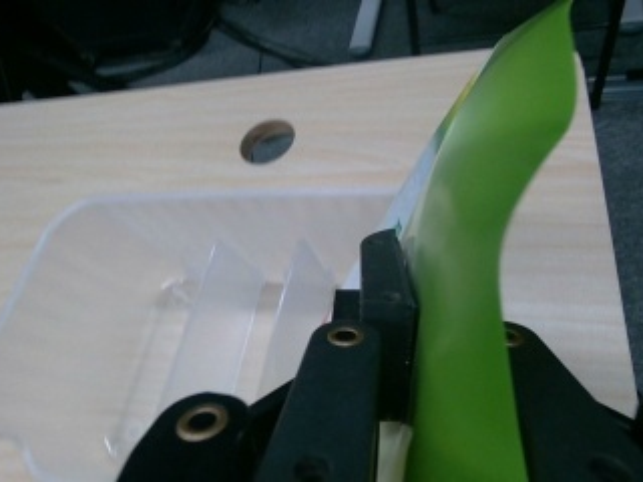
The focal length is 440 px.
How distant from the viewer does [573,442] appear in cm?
5.0

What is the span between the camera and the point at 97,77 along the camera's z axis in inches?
60.94

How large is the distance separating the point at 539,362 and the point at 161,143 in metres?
0.408

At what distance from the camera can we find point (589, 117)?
290 mm

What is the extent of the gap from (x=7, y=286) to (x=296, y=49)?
1235mm

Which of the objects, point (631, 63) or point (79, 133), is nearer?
point (79, 133)

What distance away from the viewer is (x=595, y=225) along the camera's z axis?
0.252m

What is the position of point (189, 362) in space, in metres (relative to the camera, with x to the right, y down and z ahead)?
(-0.071, 0.066, 0.244)

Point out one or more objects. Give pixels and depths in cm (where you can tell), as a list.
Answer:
- bin (87, 302): 27.8 cm
- green film (489, 201)

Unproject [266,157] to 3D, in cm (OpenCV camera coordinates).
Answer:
(-4.5, -7.0, 37.3)

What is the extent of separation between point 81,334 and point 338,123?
235 millimetres

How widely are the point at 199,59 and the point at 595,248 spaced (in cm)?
157.2

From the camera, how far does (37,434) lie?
24.7cm

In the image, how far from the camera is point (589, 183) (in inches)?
10.50

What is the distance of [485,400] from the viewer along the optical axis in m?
0.060

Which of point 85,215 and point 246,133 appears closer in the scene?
point 85,215

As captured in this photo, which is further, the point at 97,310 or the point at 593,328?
the point at 97,310

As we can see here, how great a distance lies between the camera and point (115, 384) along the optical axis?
11.63 inches
